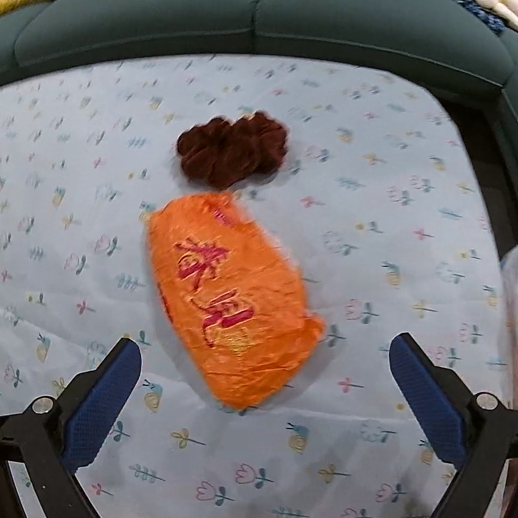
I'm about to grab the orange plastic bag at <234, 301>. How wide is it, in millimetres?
79 millimetres
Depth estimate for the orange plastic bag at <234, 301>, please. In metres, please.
0.175 metres
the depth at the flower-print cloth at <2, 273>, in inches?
8.2 inches
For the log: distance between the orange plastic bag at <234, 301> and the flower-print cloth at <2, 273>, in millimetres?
220 millimetres
